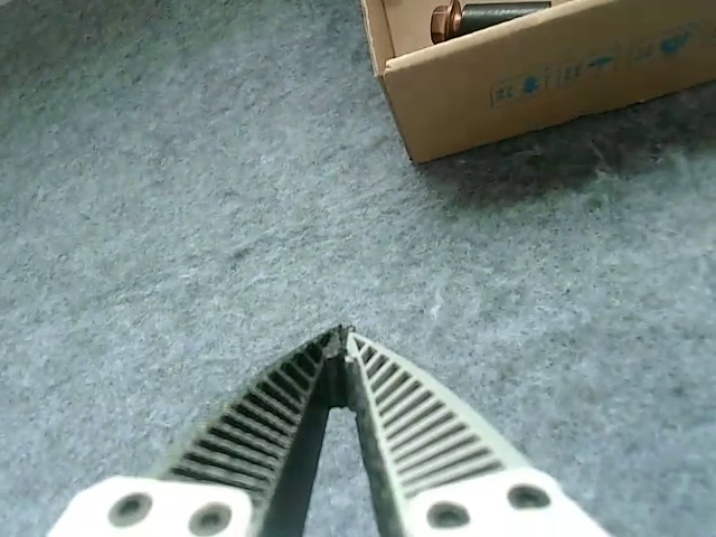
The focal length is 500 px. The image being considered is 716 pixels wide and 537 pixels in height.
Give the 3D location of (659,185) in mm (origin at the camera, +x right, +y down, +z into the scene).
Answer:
(103, -29, 173)

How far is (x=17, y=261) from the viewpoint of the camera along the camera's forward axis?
26.1 centimetres

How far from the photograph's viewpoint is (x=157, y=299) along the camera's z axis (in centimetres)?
22.2

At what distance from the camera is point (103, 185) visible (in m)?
0.265

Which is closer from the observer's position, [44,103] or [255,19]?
[255,19]

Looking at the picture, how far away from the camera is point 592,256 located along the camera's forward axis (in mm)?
171

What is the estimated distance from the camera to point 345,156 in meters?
0.222

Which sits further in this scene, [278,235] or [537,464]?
[278,235]

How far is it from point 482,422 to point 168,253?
7.06 inches

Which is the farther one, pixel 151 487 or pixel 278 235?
pixel 278 235

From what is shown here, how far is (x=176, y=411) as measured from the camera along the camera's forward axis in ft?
0.643

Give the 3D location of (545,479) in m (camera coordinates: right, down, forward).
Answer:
(0.029, 0.032, 0.078)

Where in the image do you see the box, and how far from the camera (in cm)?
(526, 91), 17.4 cm

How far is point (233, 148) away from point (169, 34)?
0.368 feet

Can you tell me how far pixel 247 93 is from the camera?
259 millimetres

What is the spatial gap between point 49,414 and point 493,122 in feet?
0.710

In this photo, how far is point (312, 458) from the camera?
10.6 centimetres
